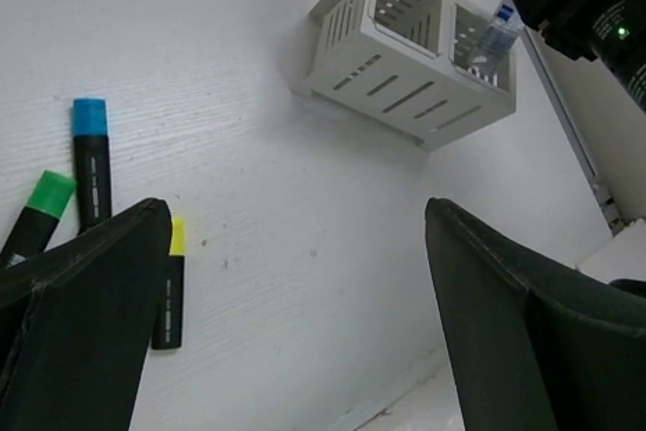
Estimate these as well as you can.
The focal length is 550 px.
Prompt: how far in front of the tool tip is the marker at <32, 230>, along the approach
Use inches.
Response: Around 5 inches to go.

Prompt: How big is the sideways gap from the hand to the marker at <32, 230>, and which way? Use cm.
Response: Something like 20 centimetres to the left.

